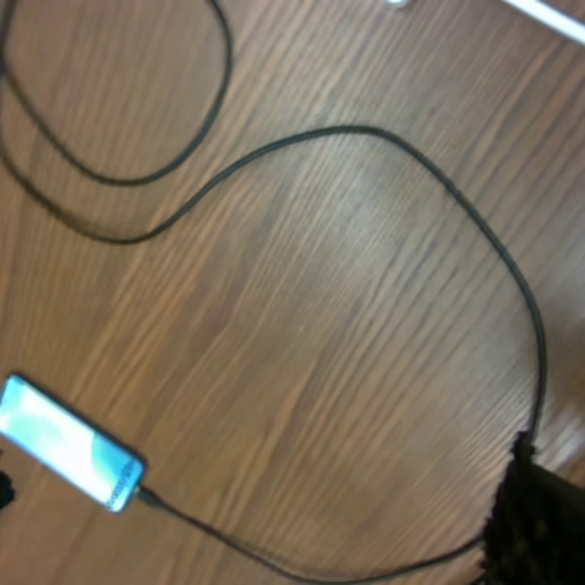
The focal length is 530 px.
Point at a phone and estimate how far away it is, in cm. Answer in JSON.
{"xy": [88, 457], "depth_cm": 50.1}
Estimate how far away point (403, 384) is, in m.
0.388
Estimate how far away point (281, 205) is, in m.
0.373
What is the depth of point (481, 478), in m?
0.392
